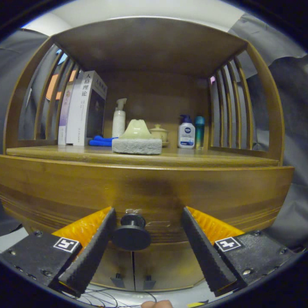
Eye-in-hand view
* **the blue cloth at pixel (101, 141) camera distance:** 0.37 meters
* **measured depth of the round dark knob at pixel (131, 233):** 0.10 meters
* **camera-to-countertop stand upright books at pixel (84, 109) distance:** 0.34 meters
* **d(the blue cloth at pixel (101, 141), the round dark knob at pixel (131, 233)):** 0.32 meters
